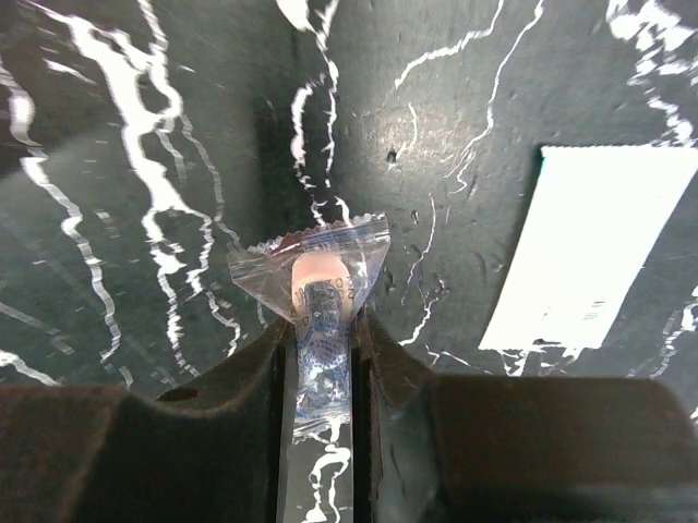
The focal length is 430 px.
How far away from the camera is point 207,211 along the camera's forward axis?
15.9 cm

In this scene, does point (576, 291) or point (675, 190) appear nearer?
point (675, 190)

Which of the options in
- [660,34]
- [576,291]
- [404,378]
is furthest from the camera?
[576,291]

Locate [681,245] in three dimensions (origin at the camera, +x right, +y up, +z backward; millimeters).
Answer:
(141, 8, -181)

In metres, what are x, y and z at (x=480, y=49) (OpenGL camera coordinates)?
(0.040, 0.067, -0.132)

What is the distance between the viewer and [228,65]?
130 mm

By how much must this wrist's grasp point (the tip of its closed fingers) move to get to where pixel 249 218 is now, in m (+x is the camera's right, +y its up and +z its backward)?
(-0.030, 0.034, -0.012)

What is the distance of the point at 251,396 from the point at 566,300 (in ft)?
0.54

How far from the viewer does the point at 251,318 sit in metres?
0.19

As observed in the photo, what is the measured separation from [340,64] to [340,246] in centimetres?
5.6

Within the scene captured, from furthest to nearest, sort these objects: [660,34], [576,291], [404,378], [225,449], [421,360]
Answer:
[421,360] > [576,291] > [660,34] > [404,378] > [225,449]

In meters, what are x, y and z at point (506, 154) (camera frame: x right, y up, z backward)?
(0.056, 0.040, -0.152)

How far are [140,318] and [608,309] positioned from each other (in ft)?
0.69

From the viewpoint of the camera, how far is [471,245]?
0.17 m

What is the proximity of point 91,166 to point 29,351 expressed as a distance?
0.342 feet

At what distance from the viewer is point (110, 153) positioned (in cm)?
14.4

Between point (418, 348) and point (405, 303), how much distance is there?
0.03 meters

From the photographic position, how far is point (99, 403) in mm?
32

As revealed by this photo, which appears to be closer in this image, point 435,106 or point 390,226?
point 435,106

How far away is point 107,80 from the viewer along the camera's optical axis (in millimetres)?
131

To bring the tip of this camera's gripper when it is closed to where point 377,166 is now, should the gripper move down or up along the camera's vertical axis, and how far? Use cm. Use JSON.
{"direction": "up", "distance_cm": 5.2}

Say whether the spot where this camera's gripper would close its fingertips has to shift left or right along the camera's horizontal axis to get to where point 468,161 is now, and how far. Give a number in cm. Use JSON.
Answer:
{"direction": "right", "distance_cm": 5.0}

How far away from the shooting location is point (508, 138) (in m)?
0.15

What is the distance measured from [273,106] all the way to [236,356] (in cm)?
8.4

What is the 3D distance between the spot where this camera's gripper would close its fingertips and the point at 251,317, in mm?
54

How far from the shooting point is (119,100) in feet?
0.44

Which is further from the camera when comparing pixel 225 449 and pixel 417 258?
pixel 417 258
